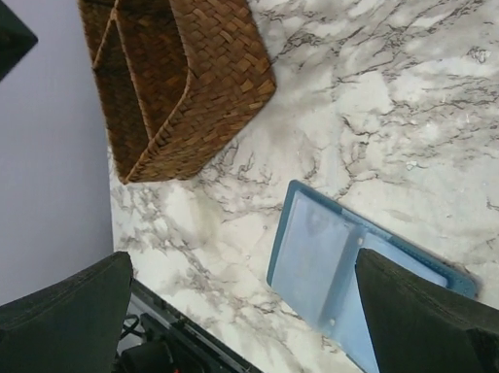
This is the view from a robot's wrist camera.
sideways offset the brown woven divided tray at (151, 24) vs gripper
10.0 centimetres to the left

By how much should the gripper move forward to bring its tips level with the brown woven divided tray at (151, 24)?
about 31.1 centimetres

